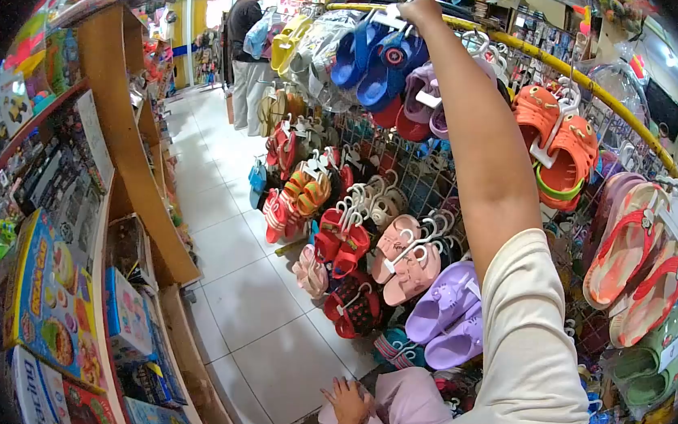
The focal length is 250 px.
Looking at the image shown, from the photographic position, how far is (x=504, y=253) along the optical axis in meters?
0.14

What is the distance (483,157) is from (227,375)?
1.16 m

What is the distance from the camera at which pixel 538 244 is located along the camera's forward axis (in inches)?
5.21

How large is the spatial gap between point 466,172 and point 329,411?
23.80 inches

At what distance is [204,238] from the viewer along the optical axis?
4.641 feet

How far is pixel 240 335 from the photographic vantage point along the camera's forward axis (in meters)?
0.99

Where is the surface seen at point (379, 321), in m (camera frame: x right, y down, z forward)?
(0.133, 0.364, 0.766)

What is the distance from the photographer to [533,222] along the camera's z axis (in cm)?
14.3

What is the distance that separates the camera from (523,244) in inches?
5.35

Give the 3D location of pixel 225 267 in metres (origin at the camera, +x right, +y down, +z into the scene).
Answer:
(-0.620, 0.291, 1.231)

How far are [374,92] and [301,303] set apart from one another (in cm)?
103.7

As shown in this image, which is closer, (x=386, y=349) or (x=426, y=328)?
(x=426, y=328)

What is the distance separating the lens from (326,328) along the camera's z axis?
1.07 metres

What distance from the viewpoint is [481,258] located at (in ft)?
0.55

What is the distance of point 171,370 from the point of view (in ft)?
1.34

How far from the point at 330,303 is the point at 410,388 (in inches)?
18.64

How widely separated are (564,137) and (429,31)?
0.751ft

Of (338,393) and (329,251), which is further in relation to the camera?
(329,251)

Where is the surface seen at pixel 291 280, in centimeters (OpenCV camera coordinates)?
(-24.6, 35.2, 124.2)

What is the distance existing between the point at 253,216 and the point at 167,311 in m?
0.89
